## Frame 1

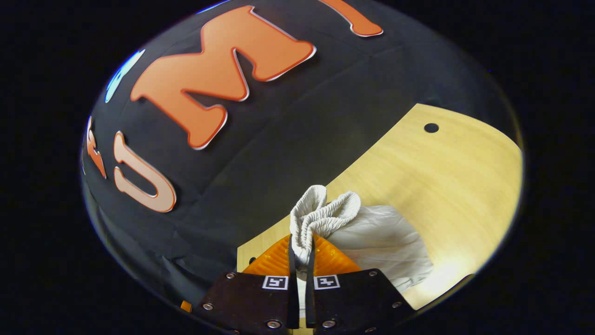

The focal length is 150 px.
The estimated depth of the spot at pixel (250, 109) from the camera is 0.35 meters.
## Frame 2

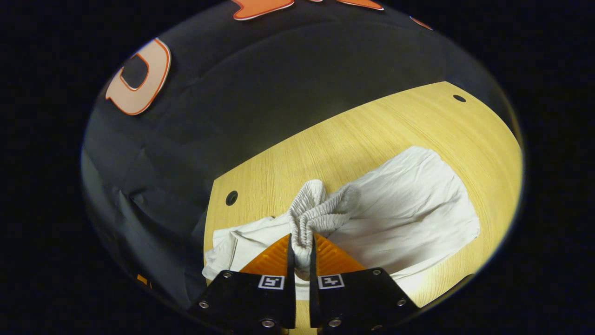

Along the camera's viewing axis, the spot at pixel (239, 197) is 0.42 meters out.
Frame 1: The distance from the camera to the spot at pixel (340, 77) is 0.34 meters.
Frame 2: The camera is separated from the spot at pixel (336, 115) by 0.44 meters.
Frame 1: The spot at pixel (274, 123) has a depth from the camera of 0.38 meters.
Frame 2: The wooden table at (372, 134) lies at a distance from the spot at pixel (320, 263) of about 0.34 meters.
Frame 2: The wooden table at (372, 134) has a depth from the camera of 0.33 meters.
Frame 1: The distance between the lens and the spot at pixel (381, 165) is 0.36 meters.
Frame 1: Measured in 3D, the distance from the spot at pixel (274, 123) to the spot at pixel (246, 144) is 0.11 meters.
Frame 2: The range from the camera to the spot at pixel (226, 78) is 0.25 meters.
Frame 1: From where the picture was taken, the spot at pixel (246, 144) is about 0.40 meters away.
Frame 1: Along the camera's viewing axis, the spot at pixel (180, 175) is 0.38 meters out.
